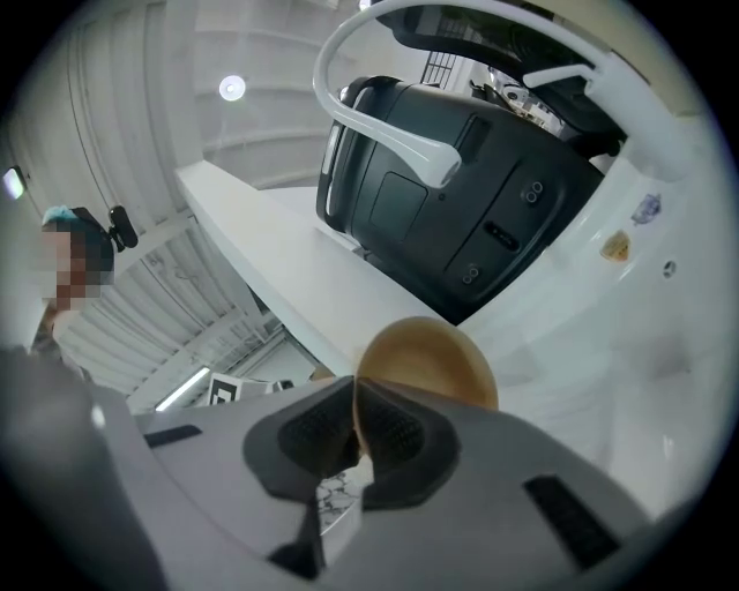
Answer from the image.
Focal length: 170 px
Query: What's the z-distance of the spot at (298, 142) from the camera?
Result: About 376 cm
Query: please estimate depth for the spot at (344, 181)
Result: About 47 cm
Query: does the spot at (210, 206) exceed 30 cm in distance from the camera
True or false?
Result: True
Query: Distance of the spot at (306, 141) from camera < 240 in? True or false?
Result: True
